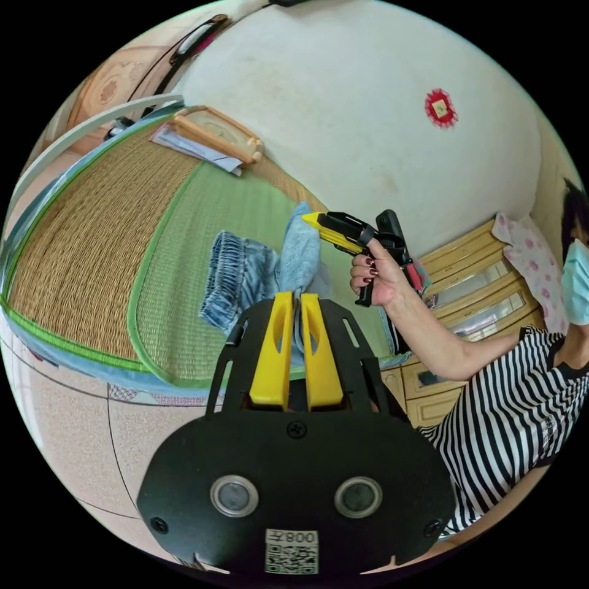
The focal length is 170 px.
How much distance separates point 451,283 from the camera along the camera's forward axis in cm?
138.7

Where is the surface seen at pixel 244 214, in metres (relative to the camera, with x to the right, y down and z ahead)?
(-0.159, -0.252, 0.462)

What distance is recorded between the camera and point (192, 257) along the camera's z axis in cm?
28.9

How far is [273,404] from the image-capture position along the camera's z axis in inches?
2.40

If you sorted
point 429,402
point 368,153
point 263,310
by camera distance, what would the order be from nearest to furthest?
point 263,310 → point 368,153 → point 429,402

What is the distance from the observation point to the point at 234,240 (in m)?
0.317

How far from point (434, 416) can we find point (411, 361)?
628 mm

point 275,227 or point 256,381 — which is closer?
point 256,381

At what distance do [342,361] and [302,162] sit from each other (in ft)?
3.465

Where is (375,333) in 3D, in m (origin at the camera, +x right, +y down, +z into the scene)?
(0.410, 0.180, 0.844)

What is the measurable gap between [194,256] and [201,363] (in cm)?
19.9

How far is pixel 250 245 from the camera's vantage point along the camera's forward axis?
0.339 meters

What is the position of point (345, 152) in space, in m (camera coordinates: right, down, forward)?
(0.263, -0.808, 0.722)

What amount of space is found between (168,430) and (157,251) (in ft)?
2.585

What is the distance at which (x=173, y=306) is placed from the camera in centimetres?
23.1

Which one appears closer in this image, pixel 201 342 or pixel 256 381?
pixel 256 381

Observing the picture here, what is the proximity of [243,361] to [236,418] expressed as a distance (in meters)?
0.029

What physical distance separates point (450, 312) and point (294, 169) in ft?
6.299

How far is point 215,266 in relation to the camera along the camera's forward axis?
304mm

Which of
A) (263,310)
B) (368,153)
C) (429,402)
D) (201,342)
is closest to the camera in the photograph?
(263,310)

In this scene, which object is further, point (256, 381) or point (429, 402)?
point (429, 402)

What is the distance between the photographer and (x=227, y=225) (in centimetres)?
39.4

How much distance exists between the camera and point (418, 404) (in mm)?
1234
